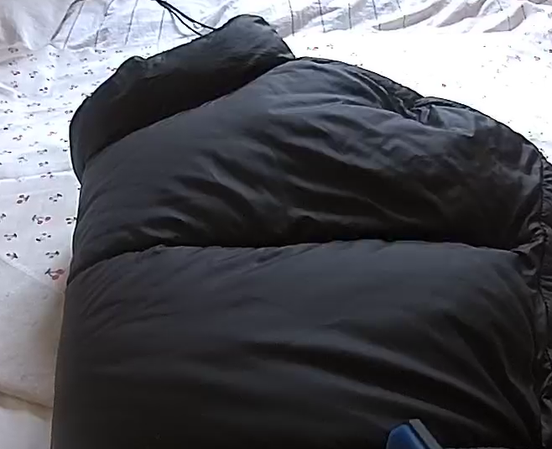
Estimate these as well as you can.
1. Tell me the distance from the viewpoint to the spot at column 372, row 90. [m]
0.324
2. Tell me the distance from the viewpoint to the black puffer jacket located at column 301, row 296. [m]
0.204
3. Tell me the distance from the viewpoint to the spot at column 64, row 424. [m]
0.190
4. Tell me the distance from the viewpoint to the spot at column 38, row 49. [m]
0.785
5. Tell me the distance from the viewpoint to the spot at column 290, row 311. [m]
0.199
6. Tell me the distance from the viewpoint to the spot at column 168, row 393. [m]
0.178
